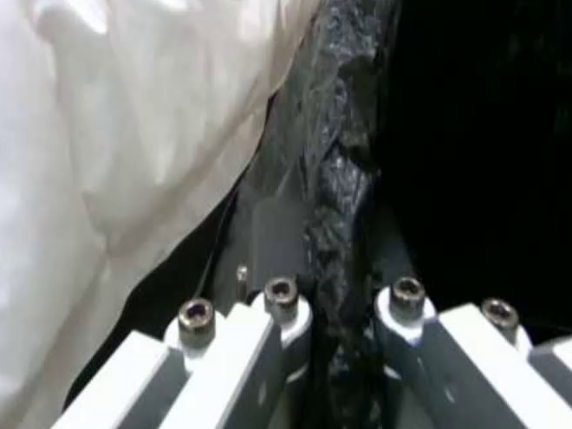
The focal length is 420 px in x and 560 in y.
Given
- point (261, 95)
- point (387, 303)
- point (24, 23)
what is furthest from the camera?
point (261, 95)

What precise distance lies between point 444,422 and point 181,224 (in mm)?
316

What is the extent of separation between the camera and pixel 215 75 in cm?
35.7

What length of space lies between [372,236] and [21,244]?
21.2 cm

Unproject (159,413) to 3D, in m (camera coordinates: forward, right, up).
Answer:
(0.077, -0.023, -0.027)

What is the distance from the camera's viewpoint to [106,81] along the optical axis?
0.890 feet

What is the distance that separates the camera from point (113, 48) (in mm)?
272

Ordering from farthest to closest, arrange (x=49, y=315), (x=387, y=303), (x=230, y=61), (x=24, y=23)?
(x=230, y=61)
(x=49, y=315)
(x=24, y=23)
(x=387, y=303)

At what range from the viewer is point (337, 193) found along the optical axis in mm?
101

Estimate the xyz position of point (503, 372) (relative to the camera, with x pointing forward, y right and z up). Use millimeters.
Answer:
(70, 36, -19)

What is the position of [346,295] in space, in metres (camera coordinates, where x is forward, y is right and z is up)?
(0.095, 0.013, -0.013)

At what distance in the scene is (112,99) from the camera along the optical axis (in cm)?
27.7

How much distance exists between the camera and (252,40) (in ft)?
1.287

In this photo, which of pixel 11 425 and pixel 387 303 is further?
pixel 11 425

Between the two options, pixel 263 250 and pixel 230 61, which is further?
pixel 230 61

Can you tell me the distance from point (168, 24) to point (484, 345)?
0.291 metres

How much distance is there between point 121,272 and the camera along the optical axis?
0.331 metres

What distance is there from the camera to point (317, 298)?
0.324 feet

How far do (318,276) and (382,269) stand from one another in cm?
1.5

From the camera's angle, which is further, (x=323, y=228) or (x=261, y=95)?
(x=261, y=95)

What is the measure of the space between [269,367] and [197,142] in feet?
0.943

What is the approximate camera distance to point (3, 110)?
8.55 inches

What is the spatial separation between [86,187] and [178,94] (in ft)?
0.301
